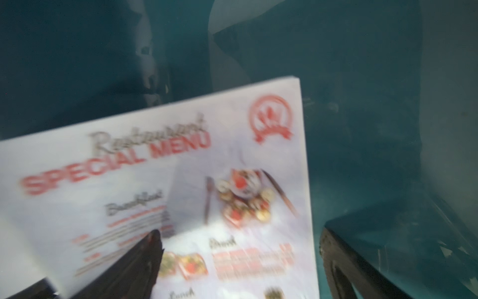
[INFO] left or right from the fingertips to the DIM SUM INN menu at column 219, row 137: left
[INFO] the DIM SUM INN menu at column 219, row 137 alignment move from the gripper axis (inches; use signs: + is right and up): (-0.5, 2.0)
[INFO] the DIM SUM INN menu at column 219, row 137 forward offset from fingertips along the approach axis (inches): 0.8
